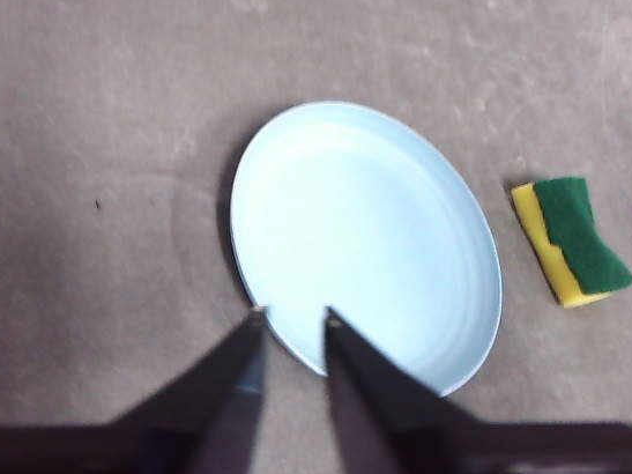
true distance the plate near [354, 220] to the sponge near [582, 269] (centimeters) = 18.2
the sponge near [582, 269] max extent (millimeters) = 97
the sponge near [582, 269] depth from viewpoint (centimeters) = 39.2
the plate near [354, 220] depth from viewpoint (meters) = 0.354
